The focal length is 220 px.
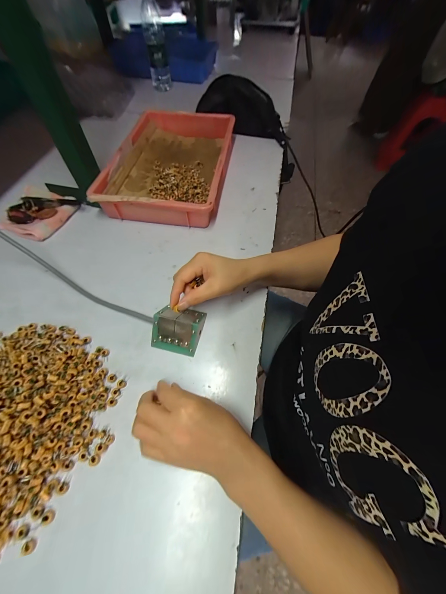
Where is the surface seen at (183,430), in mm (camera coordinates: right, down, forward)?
(-41, 138, 231)

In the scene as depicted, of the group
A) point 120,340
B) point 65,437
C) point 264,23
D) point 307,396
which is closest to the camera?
point 307,396

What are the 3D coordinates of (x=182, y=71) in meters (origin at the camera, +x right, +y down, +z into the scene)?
(-0.148, -0.833, 0.828)

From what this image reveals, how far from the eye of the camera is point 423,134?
1.550 meters

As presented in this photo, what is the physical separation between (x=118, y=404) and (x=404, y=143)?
2.349m

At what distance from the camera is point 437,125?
4.858 ft

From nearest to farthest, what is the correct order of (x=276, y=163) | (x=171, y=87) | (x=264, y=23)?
(x=276, y=163), (x=171, y=87), (x=264, y=23)

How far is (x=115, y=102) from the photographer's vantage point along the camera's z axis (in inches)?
29.50

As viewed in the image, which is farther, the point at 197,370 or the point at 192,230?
the point at 192,230

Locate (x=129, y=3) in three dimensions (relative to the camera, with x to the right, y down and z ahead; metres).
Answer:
(-0.721, -2.277, 1.744)

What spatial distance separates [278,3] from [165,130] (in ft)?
4.598

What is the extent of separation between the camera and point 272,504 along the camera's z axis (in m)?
0.213

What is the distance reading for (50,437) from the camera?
26.3 cm

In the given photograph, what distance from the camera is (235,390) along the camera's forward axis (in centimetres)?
31.3

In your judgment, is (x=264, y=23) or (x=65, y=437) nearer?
(x=65, y=437)

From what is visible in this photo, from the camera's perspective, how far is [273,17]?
1.258 metres

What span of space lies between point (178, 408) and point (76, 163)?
47.8 cm

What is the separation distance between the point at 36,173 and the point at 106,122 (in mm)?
293

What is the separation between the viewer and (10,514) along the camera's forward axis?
24.0 cm

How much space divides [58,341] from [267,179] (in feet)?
1.829

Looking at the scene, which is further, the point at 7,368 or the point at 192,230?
the point at 192,230

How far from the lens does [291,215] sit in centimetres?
152.6

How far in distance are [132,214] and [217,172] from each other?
0.196 meters
